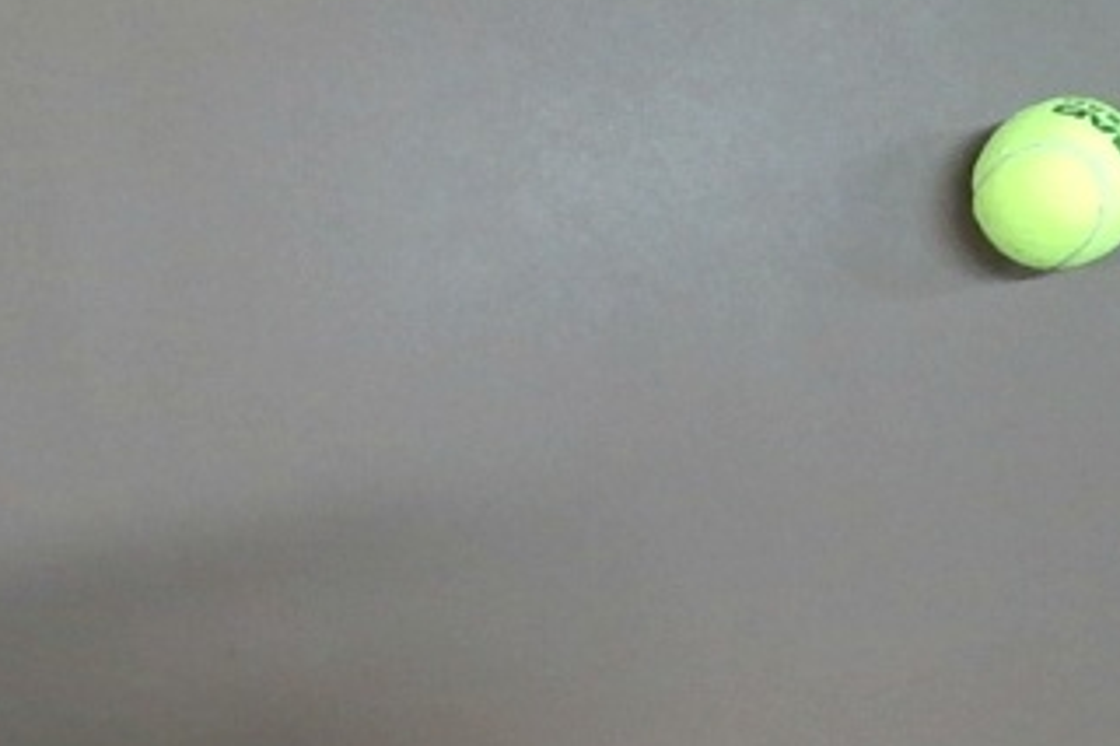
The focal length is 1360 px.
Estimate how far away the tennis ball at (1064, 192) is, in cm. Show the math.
Actual size ≈ 6.4 cm
Opposite edges: (1064, 99), (1064, 267)
Apparent size = 267 - 99 = 168 px
Depth = focal length * actual size / apparent size = 1360 * 6.4 / 168 = 51.8 cm
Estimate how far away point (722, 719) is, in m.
0.620
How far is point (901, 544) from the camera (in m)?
0.605
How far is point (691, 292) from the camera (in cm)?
58.6
